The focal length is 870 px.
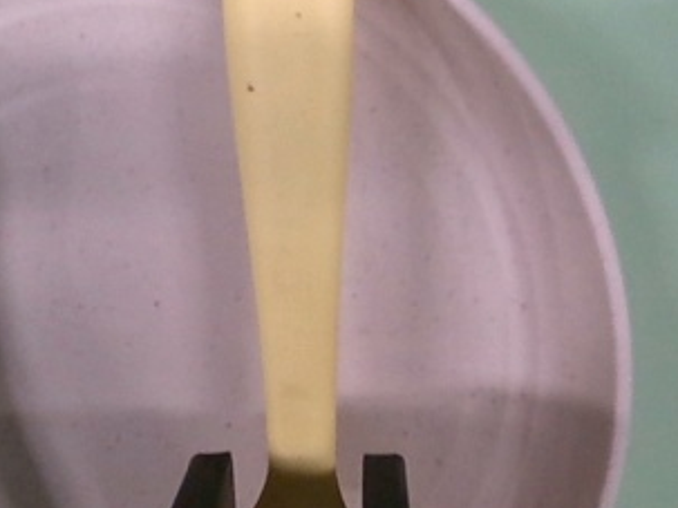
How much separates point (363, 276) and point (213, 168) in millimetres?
38

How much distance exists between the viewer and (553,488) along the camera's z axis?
0.19 meters

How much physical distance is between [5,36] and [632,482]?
16.0 centimetres

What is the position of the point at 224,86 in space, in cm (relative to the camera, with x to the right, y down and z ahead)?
(-2.3, -3.4, 17.2)

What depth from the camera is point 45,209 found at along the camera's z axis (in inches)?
7.07

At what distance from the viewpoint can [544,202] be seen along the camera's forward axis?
0.17 metres

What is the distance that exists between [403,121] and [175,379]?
7.2 cm

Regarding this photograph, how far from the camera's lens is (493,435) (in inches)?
7.27

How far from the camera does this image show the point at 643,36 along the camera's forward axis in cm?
16.8

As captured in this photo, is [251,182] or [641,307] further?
[641,307]

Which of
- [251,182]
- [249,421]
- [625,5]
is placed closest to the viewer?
[251,182]

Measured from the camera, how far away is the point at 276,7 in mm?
116

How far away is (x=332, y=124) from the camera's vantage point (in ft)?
0.41

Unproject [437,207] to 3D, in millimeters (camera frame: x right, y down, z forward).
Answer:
(20, -10, 175)

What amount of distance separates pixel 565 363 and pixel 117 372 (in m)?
0.09

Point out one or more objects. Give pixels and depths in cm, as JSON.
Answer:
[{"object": "fork", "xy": [287, 204], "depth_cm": 12.9}]

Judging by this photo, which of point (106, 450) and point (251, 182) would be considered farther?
point (106, 450)

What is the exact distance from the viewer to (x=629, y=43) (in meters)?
0.17
